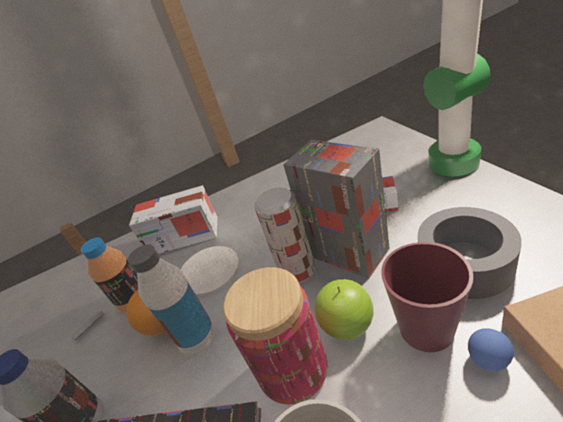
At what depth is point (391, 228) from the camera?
0.552m

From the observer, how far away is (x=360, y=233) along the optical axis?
17.36 inches

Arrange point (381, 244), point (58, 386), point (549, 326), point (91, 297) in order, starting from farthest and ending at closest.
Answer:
point (91, 297), point (381, 244), point (58, 386), point (549, 326)

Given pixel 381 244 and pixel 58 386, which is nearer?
pixel 58 386

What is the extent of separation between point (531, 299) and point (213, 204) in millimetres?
535

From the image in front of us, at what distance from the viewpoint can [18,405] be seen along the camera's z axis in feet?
1.170

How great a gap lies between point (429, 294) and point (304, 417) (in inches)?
8.17

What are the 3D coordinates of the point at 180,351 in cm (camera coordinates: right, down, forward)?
(-13.0, 18.1, 47.5)

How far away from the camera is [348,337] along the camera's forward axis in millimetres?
404

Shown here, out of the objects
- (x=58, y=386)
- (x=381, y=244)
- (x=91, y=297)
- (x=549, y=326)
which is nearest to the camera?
(x=549, y=326)

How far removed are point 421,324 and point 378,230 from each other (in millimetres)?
147

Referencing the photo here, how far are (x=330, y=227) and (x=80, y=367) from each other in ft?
1.261

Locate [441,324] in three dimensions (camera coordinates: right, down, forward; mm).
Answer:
(152, 108, 350)

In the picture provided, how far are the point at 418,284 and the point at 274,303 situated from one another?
184 mm

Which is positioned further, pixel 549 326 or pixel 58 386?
pixel 58 386

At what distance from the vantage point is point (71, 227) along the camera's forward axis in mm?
1663

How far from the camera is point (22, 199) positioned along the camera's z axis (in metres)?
2.425

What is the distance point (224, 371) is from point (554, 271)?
406mm

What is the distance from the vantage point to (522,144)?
208.7 cm

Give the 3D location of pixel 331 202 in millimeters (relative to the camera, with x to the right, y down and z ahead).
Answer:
(60, -10, 438)

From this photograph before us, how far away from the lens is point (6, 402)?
1.175 ft

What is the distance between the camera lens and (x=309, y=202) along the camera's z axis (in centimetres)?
46.6
